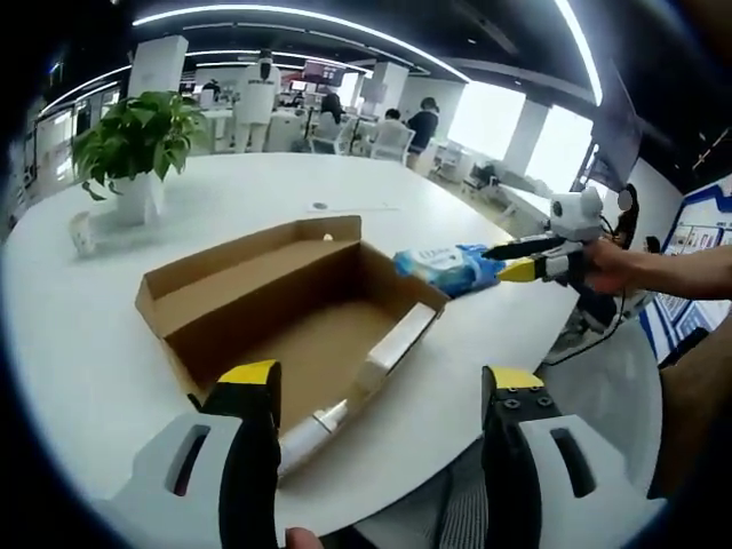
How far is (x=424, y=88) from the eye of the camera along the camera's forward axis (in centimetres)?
524.8

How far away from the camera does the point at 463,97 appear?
15.227 feet

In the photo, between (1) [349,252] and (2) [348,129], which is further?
(2) [348,129]

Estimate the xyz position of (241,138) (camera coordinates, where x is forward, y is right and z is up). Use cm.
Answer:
(217.0, -152.5, 144.1)

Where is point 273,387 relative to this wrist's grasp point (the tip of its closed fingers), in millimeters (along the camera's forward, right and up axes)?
(-36, -42, -2)

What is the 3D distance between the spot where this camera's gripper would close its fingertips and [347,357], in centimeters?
18.4

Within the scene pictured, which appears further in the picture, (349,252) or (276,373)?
(349,252)

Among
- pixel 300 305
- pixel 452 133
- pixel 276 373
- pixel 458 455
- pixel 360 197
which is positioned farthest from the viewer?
pixel 452 133

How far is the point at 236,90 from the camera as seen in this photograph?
179.8 centimetres

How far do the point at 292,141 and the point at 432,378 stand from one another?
10.578ft

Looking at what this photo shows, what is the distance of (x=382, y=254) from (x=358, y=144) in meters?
3.487

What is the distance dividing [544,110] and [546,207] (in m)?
3.285

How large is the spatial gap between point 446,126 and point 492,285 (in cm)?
604.3

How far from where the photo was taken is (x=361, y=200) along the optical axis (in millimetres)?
705

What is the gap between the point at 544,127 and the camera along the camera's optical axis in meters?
3.518

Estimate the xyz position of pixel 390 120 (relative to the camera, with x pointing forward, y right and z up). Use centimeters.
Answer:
(292.3, 19.5, 200.6)

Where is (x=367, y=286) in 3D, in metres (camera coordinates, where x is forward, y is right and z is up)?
(0.371, -0.013, -0.031)

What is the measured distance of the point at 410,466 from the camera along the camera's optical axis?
19.5 cm

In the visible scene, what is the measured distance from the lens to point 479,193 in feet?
14.794

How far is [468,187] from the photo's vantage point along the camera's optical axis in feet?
15.183

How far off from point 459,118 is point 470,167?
154.8 centimetres

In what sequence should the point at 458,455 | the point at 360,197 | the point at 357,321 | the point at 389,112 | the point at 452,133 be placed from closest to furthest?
1. the point at 458,455
2. the point at 357,321
3. the point at 360,197
4. the point at 389,112
5. the point at 452,133

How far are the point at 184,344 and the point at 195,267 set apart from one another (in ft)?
0.530

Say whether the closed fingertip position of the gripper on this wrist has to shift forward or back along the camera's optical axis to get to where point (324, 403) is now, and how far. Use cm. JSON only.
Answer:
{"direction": "forward", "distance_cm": 11.0}

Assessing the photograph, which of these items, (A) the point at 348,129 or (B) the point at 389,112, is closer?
(A) the point at 348,129

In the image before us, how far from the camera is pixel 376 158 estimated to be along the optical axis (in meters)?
3.061

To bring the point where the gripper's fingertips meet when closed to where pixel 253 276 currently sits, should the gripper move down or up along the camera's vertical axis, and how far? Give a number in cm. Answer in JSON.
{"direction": "up", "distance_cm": 3.8}
